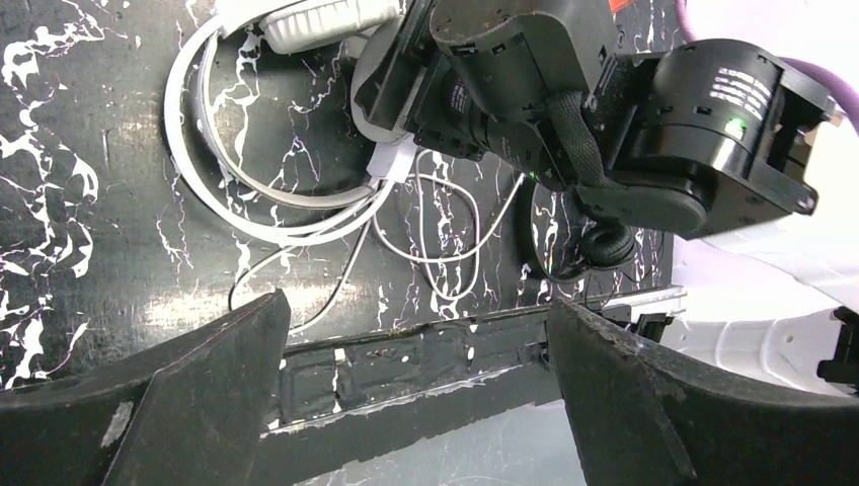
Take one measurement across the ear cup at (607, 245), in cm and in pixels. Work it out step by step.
Real size ≈ 5.6 cm
Edges: (607, 225), (607, 266)
Apparent size = 266 − 225 = 41 px
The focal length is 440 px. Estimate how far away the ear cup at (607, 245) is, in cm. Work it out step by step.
Depth = focal length × real size ÷ apparent size = 440 × 5.6 ÷ 41 = 60.1 cm
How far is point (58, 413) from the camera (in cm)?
5.6
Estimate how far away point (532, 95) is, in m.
0.20
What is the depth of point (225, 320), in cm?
11.4
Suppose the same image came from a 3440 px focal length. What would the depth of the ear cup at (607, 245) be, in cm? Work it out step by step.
Depth = focal length × real size ÷ apparent size = 3440 × 5.6 ÷ 41 = 469.9 cm
